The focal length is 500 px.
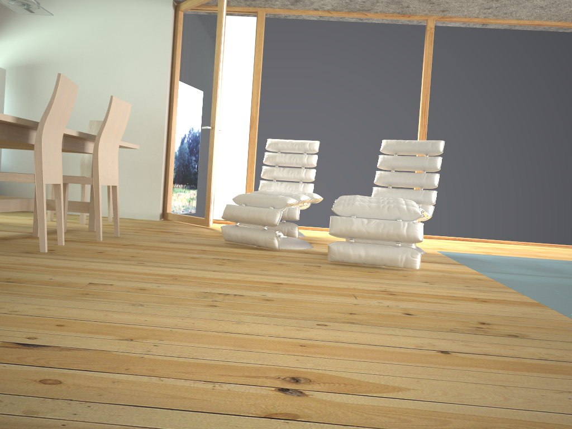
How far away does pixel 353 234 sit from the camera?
3034 millimetres

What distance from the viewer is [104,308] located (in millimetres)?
1708

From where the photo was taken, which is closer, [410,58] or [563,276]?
[563,276]

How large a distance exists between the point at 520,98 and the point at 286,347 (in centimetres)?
500

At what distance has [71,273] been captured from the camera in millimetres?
2265

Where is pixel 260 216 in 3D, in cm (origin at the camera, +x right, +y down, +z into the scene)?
(-18, 12, 355)

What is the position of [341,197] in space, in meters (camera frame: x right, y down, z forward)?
(0.39, -0.02, 3.49)

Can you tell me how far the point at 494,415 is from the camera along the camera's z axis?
3.46 feet

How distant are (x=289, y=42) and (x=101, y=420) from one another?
5132 millimetres

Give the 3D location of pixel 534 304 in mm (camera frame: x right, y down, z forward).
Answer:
(1137, 479, 2268)

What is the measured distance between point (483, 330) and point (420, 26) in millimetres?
4493

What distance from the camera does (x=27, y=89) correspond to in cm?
558

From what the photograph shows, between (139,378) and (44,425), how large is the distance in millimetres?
257

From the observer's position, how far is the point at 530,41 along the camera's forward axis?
5410 millimetres

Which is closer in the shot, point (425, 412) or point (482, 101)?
point (425, 412)

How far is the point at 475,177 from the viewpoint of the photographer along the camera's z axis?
5471 millimetres

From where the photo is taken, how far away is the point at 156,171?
5513mm

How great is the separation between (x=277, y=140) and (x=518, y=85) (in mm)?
2714

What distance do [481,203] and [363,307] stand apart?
3976mm

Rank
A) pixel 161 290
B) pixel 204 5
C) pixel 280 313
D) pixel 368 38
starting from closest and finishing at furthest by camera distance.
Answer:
pixel 280 313
pixel 161 290
pixel 204 5
pixel 368 38

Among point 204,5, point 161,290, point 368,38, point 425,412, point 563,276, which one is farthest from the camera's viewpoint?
point 368,38

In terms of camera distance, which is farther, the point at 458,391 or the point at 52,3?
the point at 52,3

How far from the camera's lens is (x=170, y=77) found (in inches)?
219
